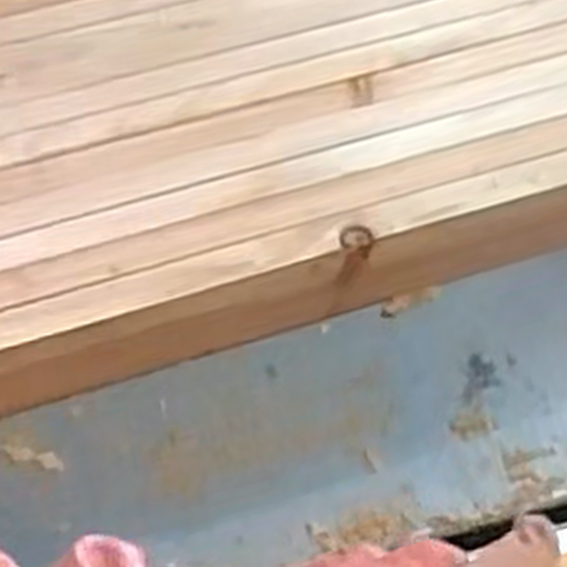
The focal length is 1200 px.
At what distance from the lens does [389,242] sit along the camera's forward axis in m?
0.562

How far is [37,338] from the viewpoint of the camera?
0.525 metres

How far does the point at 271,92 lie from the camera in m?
0.601

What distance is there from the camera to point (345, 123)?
592 mm

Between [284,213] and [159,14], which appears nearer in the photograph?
[284,213]

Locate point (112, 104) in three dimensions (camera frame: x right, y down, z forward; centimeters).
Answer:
(-8.2, -8.6, 59.1)

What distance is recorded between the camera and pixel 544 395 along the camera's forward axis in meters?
0.584

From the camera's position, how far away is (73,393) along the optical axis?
0.571 meters

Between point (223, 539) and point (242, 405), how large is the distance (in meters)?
0.070

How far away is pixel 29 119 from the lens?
58.4 cm

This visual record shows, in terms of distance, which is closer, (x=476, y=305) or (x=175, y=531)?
(x=175, y=531)

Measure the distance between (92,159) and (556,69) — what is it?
0.238m

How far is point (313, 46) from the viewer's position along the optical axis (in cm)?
61.8

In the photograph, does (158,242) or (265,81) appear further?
(265,81)

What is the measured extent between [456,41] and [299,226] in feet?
0.466

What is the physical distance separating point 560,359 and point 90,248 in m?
0.236

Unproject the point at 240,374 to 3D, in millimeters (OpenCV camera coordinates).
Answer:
(-21, 44, 587)

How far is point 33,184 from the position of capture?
565mm

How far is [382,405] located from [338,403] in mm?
21

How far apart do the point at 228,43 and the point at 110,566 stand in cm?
32.0

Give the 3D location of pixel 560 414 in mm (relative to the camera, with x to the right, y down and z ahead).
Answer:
(135, 64, 580)
